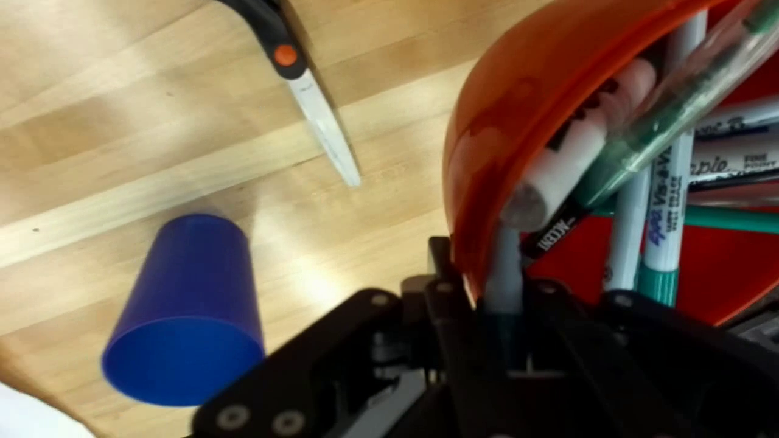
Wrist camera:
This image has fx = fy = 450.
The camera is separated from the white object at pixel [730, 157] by 13.9 centimetres.
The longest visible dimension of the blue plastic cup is 11.5 centimetres.
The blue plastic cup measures 7.8 centimetres across.
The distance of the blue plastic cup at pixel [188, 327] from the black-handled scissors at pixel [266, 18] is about 19.9 centimetres.
